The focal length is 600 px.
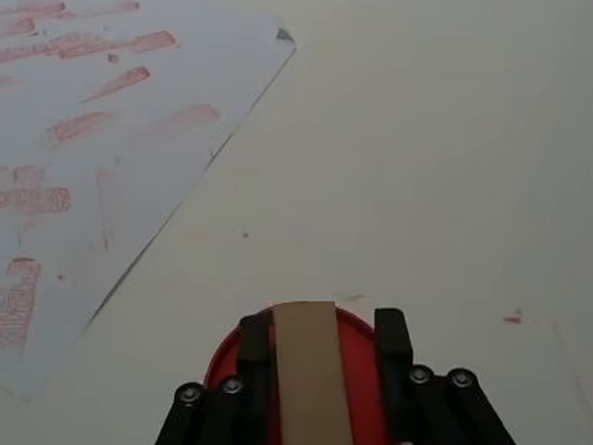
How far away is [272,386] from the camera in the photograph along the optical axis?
0.158 meters

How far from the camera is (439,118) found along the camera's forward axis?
0.269m

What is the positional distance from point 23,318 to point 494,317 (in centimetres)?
16.8

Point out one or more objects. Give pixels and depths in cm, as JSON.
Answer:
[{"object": "stamp", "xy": [311, 380], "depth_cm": 15.6}]

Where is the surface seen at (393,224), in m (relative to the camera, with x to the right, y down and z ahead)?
(0.039, 0.000, 0.241)

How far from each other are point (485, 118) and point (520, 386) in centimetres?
12.1

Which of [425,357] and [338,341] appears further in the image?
[425,357]

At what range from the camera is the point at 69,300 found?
0.729ft

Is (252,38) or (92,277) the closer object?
(92,277)

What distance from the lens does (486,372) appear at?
0.206m

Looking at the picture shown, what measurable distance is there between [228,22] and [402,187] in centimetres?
13.2

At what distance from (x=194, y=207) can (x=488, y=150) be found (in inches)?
5.02

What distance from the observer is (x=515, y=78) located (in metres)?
0.280

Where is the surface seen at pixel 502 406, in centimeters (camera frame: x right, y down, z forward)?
(6.7, 6.0, 19.9)

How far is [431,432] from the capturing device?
0.133 metres

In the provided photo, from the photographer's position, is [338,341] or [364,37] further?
[364,37]

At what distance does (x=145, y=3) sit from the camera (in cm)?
31.5

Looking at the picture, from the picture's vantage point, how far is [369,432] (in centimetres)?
15.2
